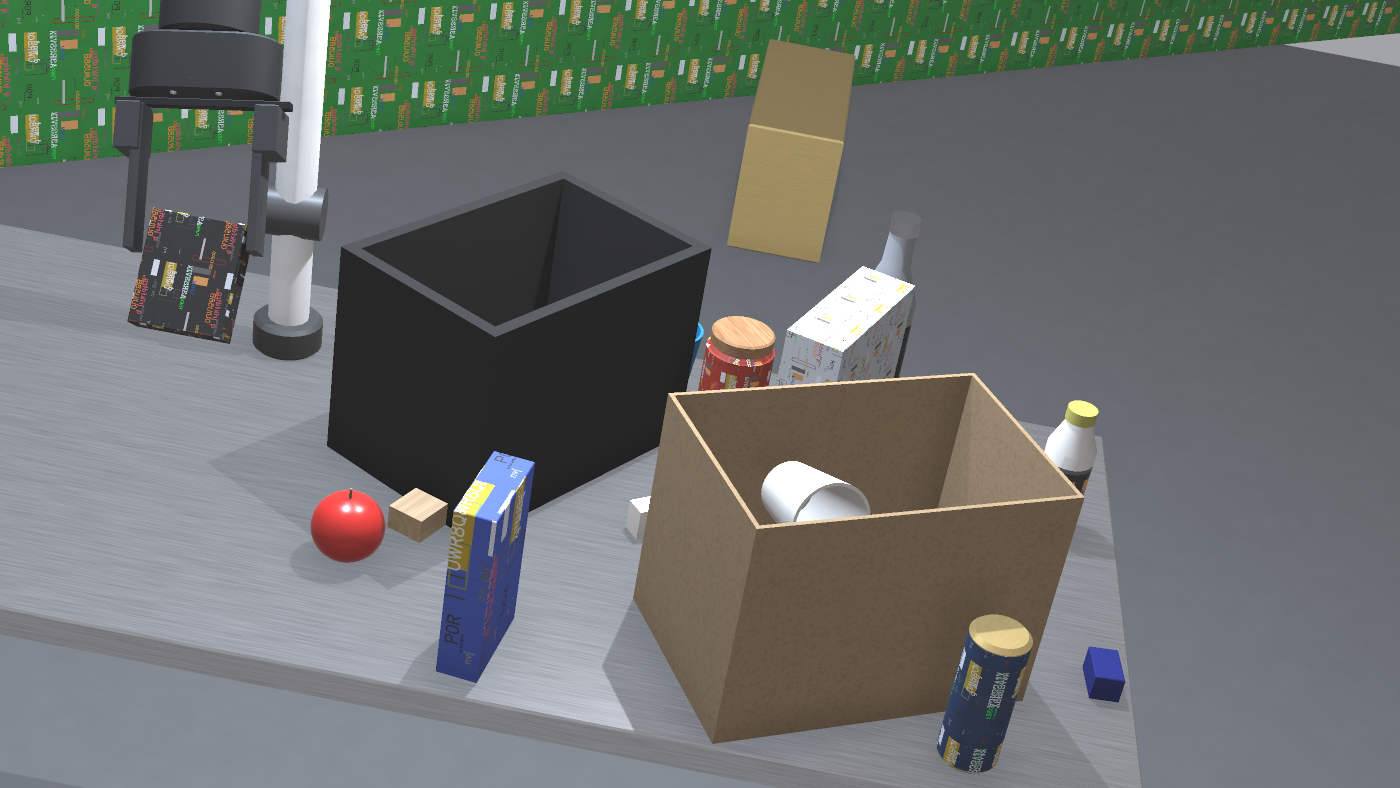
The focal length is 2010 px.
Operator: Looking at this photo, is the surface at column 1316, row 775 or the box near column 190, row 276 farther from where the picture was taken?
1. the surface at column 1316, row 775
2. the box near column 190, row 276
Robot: 1.
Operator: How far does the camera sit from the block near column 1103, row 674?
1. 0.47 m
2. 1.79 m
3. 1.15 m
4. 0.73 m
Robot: 2.
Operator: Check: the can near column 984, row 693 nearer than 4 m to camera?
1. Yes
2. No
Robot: 1.
